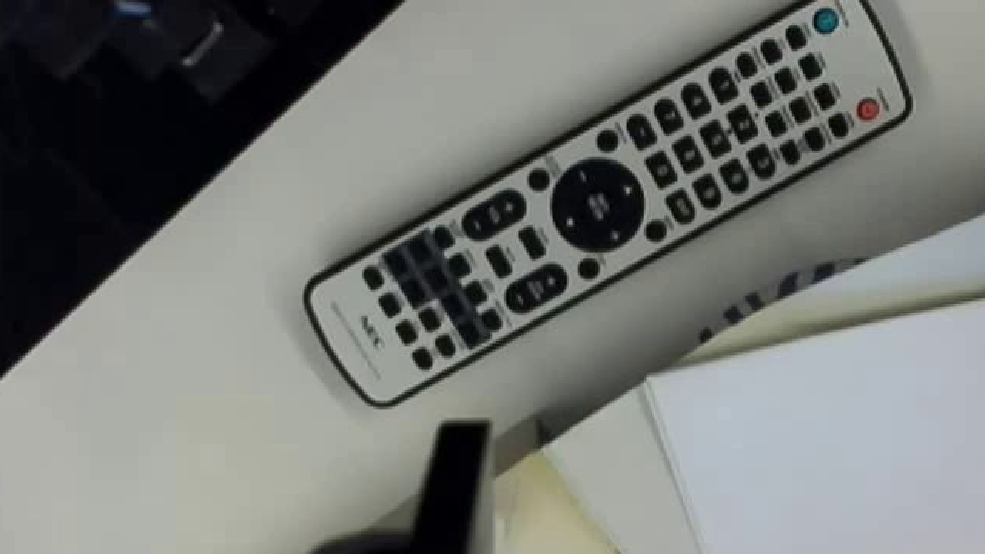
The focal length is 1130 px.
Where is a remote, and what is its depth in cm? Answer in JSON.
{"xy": [608, 192], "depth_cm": 37.6}
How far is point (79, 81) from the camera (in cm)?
100.4
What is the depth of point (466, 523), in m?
0.128
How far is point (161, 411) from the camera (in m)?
0.393
